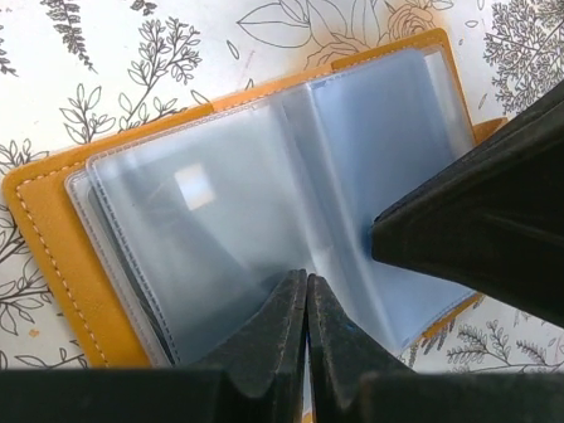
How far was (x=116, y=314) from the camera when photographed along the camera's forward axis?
0.420 ft

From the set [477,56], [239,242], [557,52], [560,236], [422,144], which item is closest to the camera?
[560,236]

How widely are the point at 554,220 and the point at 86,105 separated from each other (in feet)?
0.40

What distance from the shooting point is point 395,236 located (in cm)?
14.7

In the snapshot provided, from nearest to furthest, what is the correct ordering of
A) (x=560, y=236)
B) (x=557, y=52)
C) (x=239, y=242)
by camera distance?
(x=560, y=236) → (x=239, y=242) → (x=557, y=52)

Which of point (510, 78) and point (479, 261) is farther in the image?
point (510, 78)

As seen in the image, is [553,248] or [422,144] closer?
[553,248]

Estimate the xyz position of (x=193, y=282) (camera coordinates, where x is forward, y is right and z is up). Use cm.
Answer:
(13.5, -2.4, -1.9)

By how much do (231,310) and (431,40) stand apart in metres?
0.12

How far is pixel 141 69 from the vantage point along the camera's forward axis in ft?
0.45

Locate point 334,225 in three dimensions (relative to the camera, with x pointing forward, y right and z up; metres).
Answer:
(0.157, 0.017, -0.005)

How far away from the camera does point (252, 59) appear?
0.15m

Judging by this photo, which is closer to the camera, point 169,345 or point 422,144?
point 169,345

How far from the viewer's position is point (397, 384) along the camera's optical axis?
0.107 feet

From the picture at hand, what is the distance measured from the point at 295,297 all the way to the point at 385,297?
2.28 inches

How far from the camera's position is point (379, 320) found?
163mm

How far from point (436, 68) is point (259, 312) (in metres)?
0.12

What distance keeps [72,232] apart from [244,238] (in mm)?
45

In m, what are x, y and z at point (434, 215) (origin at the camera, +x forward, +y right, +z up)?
(0.136, 0.043, -0.001)

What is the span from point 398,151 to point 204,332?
0.09 m

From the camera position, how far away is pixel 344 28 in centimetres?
16.9

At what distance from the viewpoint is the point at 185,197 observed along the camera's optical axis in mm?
135

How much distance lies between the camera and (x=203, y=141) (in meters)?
0.14
